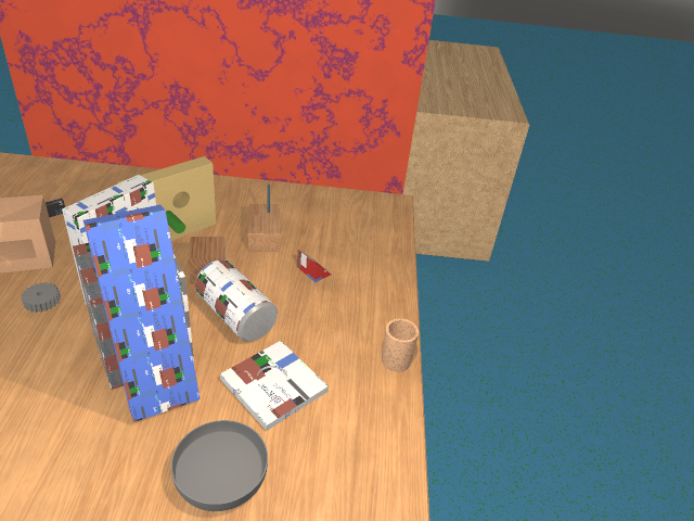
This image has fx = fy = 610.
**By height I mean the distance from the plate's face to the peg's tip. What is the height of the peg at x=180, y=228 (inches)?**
1.7 inches

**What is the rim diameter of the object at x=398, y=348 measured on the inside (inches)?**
1.5 inches

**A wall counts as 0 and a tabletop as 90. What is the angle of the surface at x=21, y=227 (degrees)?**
1 deg

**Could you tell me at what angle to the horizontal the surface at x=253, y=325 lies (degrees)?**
90 deg

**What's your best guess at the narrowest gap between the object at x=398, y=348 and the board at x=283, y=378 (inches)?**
3.6 inches

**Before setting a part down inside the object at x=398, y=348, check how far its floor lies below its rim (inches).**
2.1 inches

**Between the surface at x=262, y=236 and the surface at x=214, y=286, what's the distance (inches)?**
6.6 inches

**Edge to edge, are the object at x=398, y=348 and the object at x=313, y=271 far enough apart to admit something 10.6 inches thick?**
no

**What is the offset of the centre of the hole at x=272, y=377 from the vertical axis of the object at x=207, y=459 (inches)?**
5.5 inches

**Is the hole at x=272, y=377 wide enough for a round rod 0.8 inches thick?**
yes

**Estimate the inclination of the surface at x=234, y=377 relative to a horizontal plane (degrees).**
0 deg

